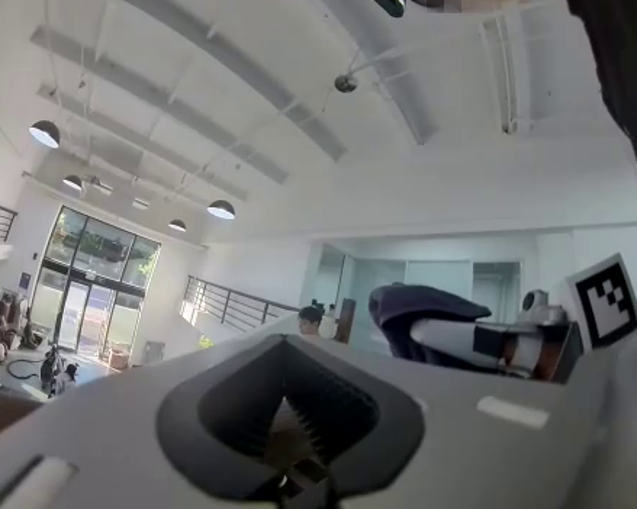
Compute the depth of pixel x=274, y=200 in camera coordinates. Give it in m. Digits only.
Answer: 4.52
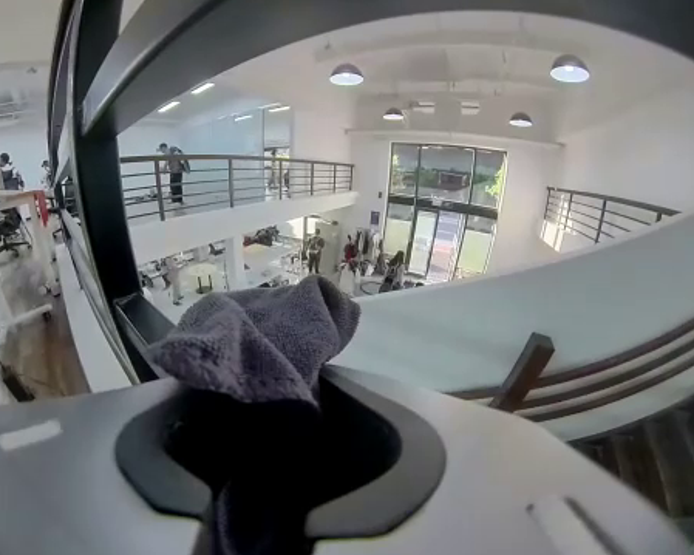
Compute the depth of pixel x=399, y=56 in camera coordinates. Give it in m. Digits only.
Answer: 3.79
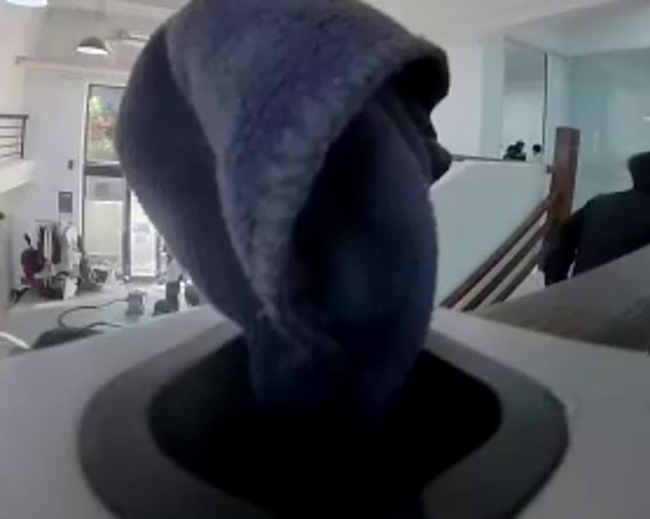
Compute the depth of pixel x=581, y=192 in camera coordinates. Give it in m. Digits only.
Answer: 3.88
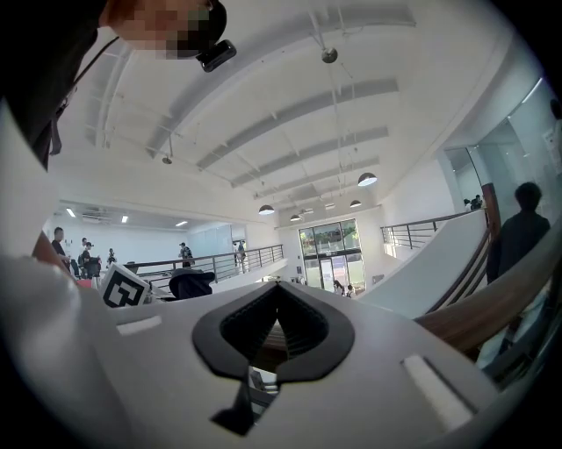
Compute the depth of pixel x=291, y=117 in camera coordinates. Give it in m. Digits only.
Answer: 2.34
